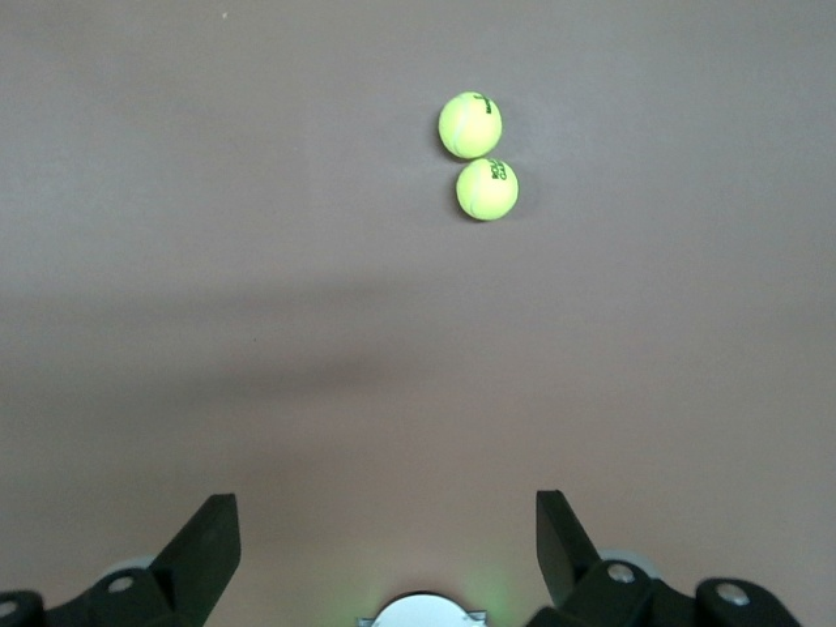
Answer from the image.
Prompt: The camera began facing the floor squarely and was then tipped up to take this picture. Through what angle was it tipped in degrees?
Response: 12

